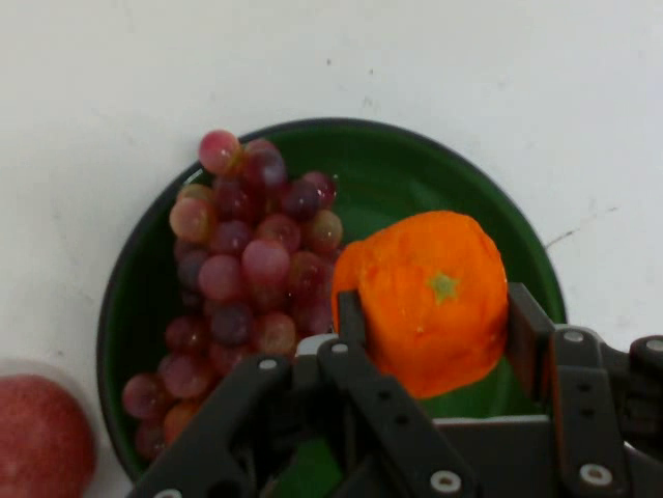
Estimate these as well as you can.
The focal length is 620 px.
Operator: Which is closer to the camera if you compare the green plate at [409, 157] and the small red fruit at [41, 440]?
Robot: small red fruit
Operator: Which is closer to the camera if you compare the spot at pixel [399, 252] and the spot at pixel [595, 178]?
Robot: spot at pixel [399, 252]
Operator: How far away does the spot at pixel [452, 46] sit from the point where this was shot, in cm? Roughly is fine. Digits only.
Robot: 36
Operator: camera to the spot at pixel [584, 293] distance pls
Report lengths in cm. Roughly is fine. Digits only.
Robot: 34
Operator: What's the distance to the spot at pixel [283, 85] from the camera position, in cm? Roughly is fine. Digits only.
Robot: 35
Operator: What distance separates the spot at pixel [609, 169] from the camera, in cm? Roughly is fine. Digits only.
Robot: 35
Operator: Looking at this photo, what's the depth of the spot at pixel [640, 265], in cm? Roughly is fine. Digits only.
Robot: 34
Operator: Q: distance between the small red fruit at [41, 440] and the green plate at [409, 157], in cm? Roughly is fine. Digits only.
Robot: 22
